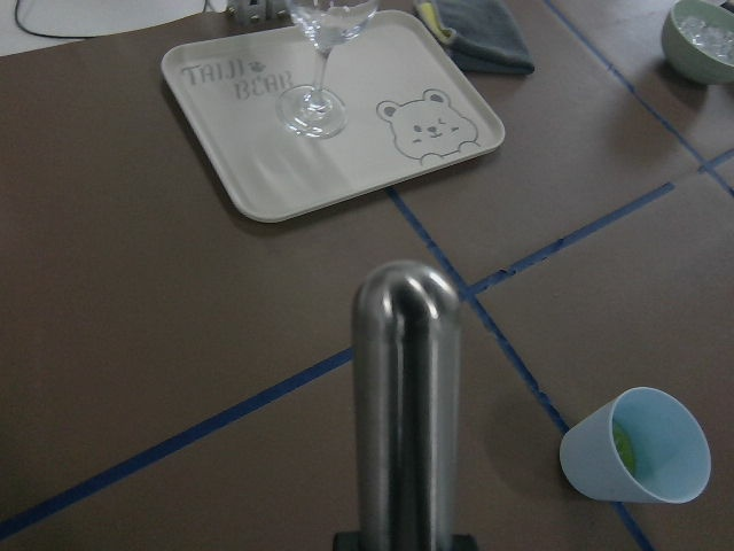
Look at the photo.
- I'd like the distance from the camera to the spot at (x=122, y=111).
- 491 mm
- How far off is the spot at (x=422, y=408) from the spot at (x=208, y=176)?
- 419 mm
- What distance separates the spot at (x=208, y=176) from the camera?
- 478 mm
- the spot at (x=422, y=408) vs the spot at (x=76, y=246), which is further away
- the spot at (x=76, y=246)
- In this photo, does the spot at (x=257, y=54) lie less than 300 mm from the point the shot was taken from?
- no
- camera to the spot at (x=135, y=122) distance pls
- 488 mm
- Report the depth value at the spot at (x=482, y=479).
- 407 mm
